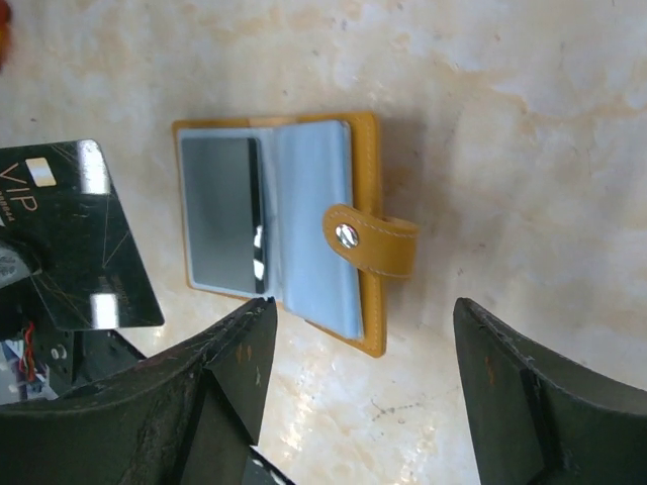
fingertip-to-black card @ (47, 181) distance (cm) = 13.7
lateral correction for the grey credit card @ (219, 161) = left
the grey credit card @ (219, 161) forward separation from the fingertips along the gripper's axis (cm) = 10.9
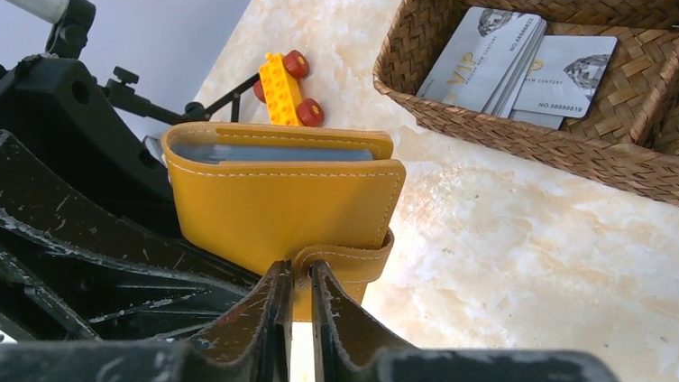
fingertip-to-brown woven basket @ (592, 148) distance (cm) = 14.9
